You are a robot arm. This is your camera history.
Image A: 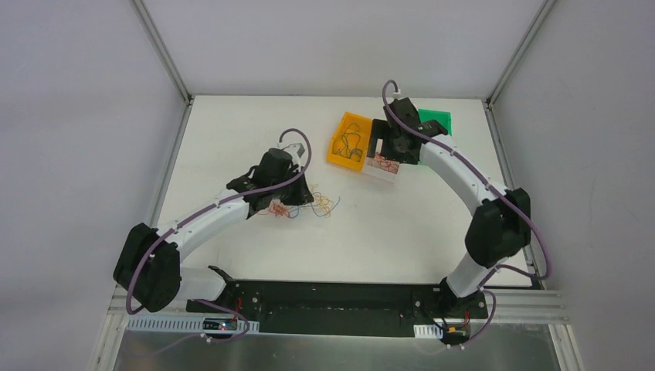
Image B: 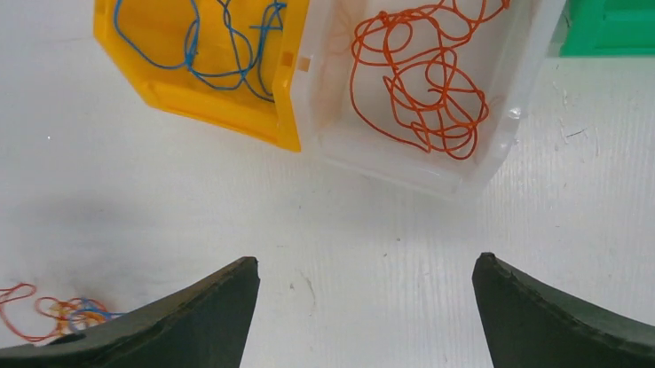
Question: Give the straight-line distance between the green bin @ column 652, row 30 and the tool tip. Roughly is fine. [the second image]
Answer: The distance separating the green bin @ column 652, row 30 from the fingertips is 20 centimeters.

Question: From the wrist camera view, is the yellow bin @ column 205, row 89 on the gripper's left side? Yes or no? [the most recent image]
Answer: yes

